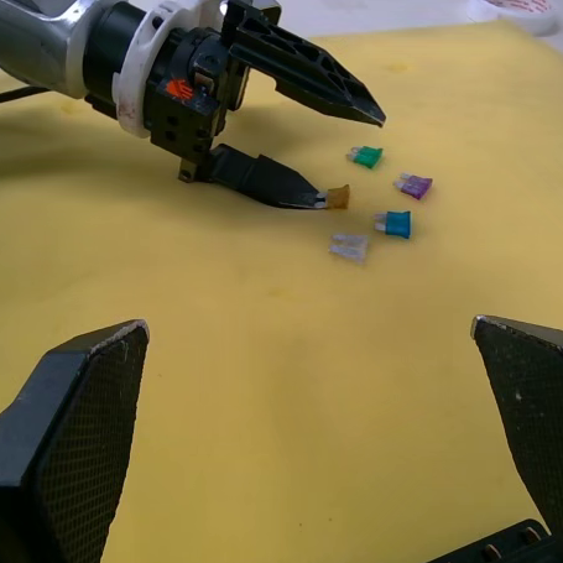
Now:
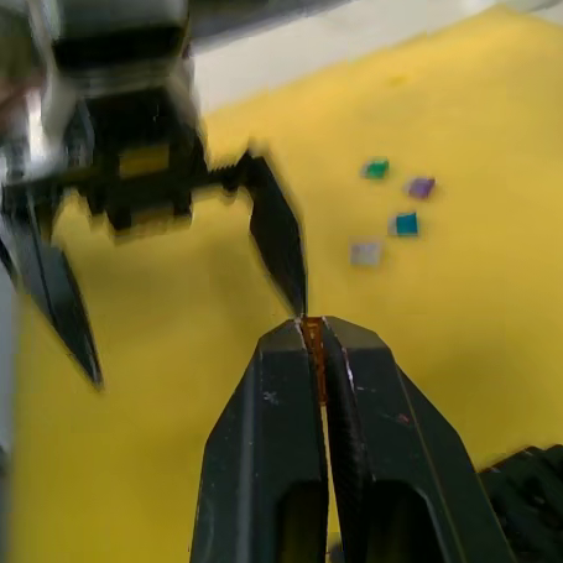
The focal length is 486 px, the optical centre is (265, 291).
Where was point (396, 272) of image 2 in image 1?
[383, 274]
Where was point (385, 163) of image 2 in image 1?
[378, 151]
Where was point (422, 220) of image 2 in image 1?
[415, 221]
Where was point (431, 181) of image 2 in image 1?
[428, 180]
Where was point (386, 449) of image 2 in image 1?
on the gripper
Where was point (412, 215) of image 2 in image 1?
[406, 213]
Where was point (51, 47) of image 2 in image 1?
moved
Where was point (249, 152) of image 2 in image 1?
moved
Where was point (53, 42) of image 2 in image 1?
moved
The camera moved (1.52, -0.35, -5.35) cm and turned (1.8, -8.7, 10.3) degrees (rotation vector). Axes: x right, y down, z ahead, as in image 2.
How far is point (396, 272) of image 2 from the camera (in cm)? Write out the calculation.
Same point in image 1: (383, 274)
Lens distortion: small
Without the rotation = (383, 274) rotated by (-1.8, 8.7, -10.3) degrees = (460, 260)
Parallax in x = 460 − 396 = 64 px
Pixels from centre = 460 − 265 = 195 px
Depth = (focal length × move right − pixels from centre × move ahead) ÷ parallax = (486 × 1.52 − 195 × (-5.35)) ÷ 64 = (738.72 − (-1043.25)) ÷ 64 = 1781.97 ÷ 64 = 27.8 cm
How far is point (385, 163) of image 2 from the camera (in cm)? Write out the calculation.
Same point in image 1: (378, 151)
Lens distortion: small
Without the rotation = (378, 151) rotated by (-1.8, 8.7, -10.3) degrees = (430, 136)
Parallax in x = 430 − 385 = 45 px
Pixels from centre = 430 − 265 = 165 px
Depth = (focal length × move right − pixels from centre × move ahead) ÷ parallax = (486 × 1.52 − 165 × (-5.35)) ÷ 45 = (738.72 − (-882.75)) ÷ 45 = 1621.47 ÷ 45 = 36.0 cm
